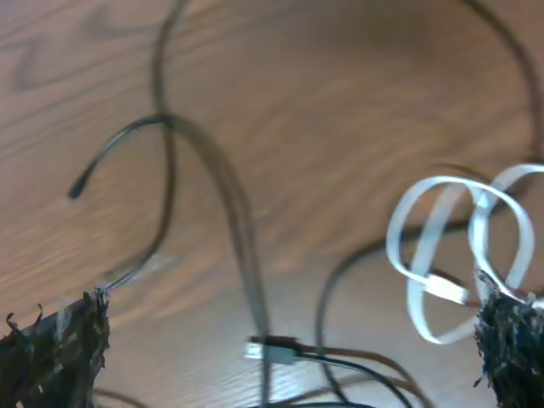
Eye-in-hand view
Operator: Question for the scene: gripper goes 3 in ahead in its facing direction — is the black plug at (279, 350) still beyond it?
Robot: Yep.
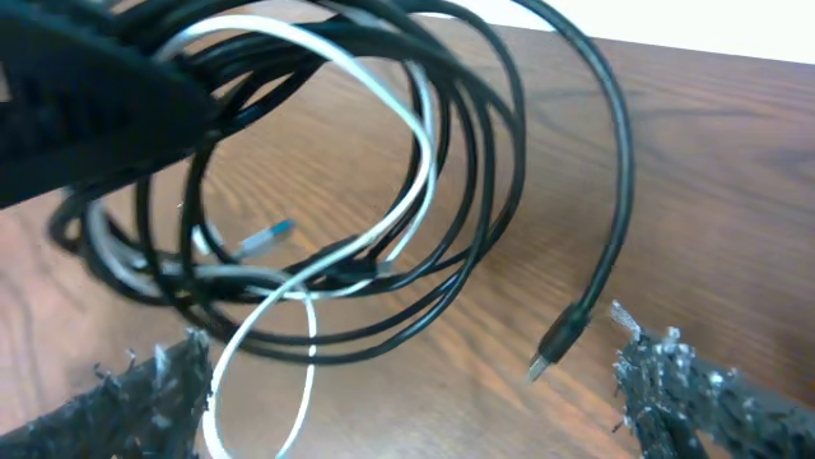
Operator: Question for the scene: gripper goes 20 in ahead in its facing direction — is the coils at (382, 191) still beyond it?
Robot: Nope.
